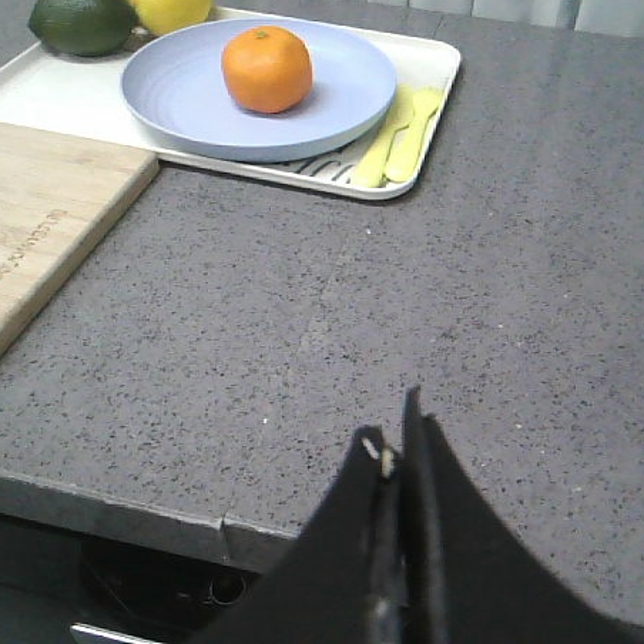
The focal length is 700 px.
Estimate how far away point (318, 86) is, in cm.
62.6
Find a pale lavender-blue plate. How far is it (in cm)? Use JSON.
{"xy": [349, 96], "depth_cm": 61.2}
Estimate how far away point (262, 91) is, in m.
0.554
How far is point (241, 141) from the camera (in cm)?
55.4
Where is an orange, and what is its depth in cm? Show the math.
Location: (265, 69)
Endpoints: (222, 69), (312, 69)
Apparent span = 312 - 222 = 90 px
Actual span ≈ 7.1 cm
Distance from the camera = focal length · actual span / apparent span = 700 · 7.1 / 90 = 55.2 cm
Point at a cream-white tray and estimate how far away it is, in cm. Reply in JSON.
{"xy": [34, 96], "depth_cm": 59.8}
